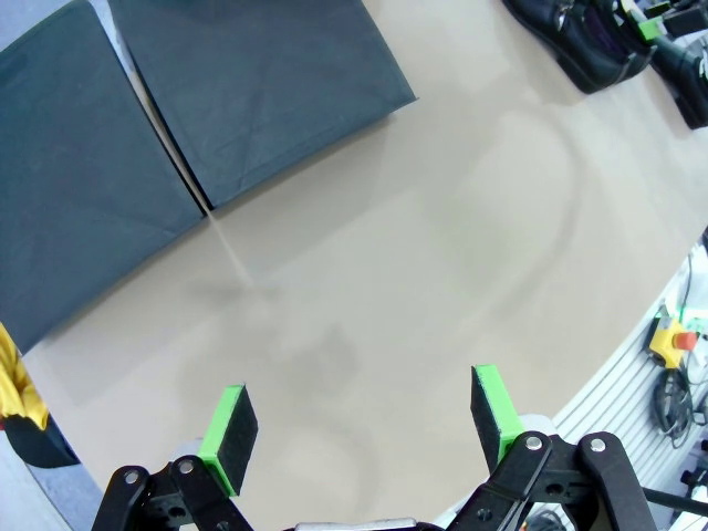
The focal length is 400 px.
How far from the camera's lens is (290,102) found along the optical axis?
1.048ft

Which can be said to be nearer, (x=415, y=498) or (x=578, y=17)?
(x=415, y=498)

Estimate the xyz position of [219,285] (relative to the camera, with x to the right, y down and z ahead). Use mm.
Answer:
(-130, 13, 362)

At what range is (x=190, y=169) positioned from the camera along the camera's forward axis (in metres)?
0.302

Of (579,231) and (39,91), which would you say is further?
(579,231)

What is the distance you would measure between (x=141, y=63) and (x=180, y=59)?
35 millimetres

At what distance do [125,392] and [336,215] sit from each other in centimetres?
27.4

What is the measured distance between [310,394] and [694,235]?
2.261ft

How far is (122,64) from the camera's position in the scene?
265 millimetres

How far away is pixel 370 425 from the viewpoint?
1.252 ft

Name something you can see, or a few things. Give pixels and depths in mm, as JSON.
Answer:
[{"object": "stand", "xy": [167, 123], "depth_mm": 287}]

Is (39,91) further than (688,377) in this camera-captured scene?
No

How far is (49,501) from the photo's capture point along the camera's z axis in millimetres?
981

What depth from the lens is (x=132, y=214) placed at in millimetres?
285

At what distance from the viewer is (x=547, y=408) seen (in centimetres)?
43.0

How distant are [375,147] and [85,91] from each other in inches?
11.40

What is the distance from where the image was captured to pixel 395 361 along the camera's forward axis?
0.393 meters

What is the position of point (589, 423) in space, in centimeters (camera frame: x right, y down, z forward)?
(41.0, 26.8, 59.7)
